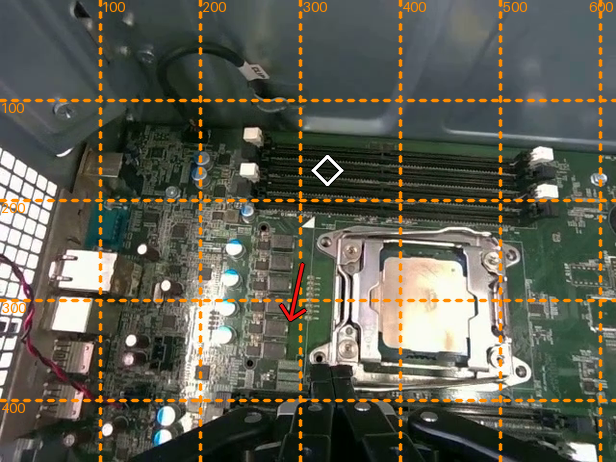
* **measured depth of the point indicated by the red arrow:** 0.18 m.
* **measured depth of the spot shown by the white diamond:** 0.20 m.
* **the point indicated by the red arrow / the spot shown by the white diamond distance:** 0.08 m.
